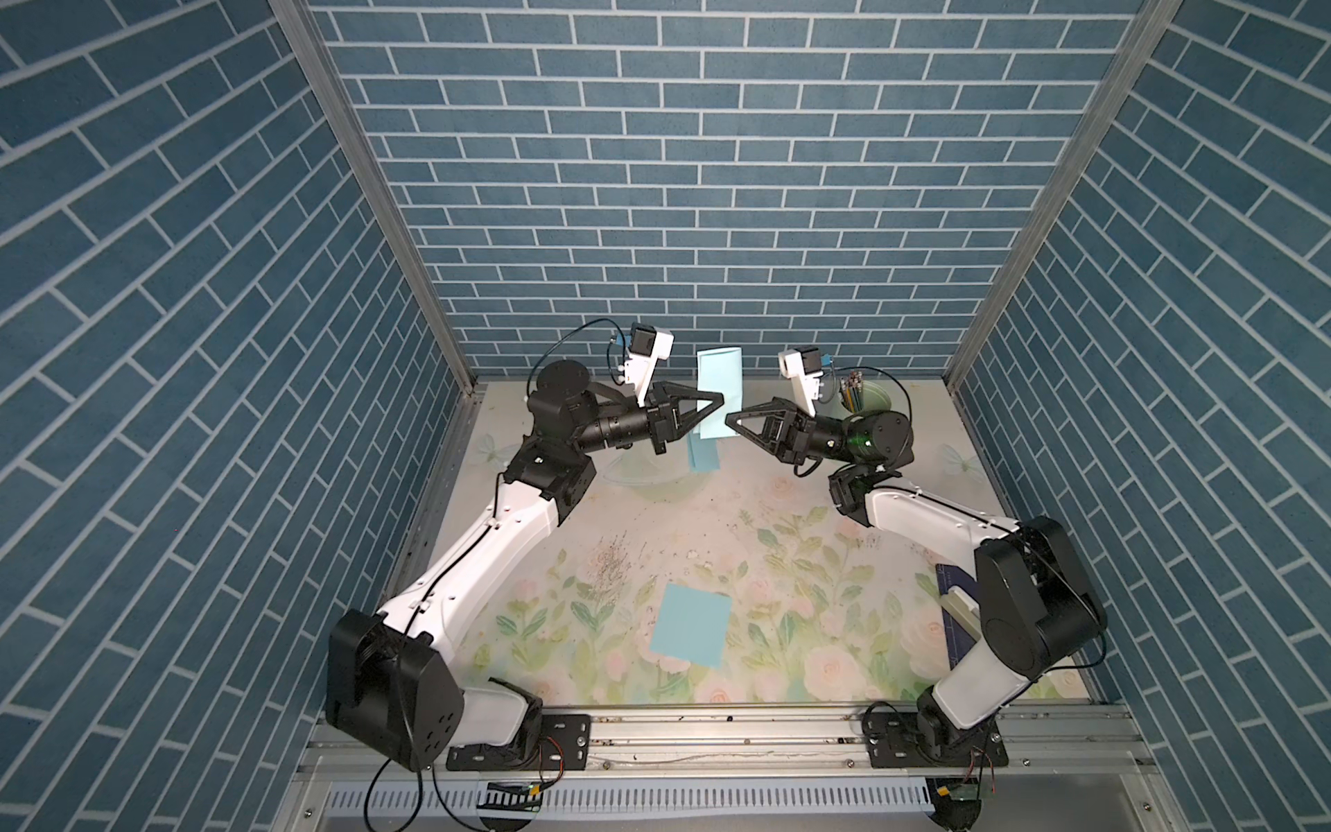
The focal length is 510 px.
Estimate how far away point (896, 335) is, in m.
1.17
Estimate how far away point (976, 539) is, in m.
0.51
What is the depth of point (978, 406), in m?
1.19
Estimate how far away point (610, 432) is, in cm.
60.3
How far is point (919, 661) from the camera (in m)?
0.84
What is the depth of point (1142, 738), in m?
0.76
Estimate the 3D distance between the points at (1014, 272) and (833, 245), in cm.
37.5
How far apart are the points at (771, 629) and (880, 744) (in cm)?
21.9
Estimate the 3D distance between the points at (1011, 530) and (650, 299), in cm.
80.8
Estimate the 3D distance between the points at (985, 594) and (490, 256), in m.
0.99
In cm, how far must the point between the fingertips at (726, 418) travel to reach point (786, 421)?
7.7
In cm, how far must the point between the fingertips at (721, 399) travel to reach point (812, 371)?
12.2
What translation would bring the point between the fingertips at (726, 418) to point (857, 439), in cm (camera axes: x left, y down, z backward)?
-16.1, 2.6, 2.8
